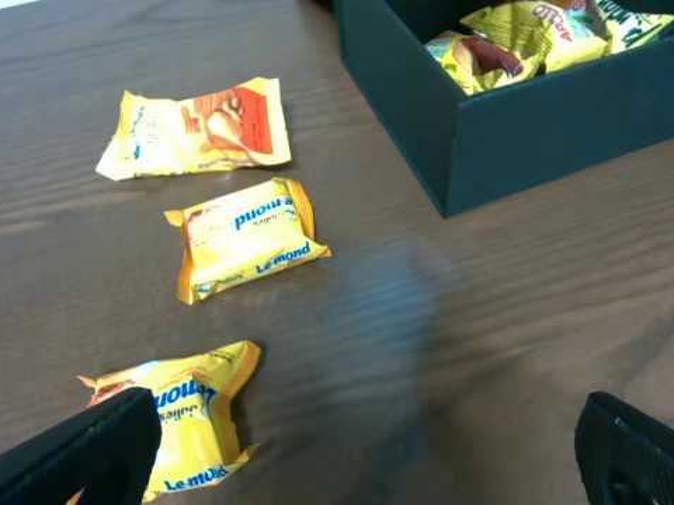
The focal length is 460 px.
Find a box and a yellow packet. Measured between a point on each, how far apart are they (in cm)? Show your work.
Box: at (493, 142), depth: about 22.5 cm
Yellow packet: at (215, 132), depth: about 28.0 cm
Difference in the image plane: about 15.7 cm
Depth difference = 28.0 - 22.5 = 5.5 cm
Straight-line distance = sqrt(difference in the image plane^2 + depth difference^2) = sqrt(15.7^2 + 5.5^2) = 16.6 cm
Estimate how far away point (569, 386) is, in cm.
20.1
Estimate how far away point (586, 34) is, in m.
0.29
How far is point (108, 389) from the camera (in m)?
0.19
